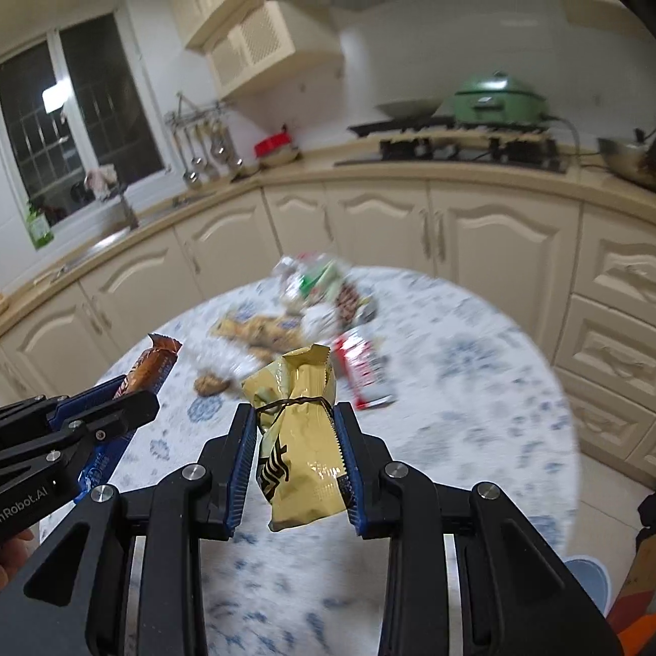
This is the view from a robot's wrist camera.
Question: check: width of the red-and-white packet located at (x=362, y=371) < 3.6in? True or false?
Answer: true

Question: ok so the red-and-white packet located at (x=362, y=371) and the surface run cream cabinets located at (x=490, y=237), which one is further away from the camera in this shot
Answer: The surface run cream cabinets is the farther one.

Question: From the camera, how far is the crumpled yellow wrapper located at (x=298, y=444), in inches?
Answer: Roughly 3.8in from the viewpoint.

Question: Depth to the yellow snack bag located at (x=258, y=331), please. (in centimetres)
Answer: I'd say 35.4cm.

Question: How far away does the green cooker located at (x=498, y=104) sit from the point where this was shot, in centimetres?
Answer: Depth: 46.1cm.

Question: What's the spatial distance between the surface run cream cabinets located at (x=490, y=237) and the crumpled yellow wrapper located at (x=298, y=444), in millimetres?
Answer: Looks like 775mm.

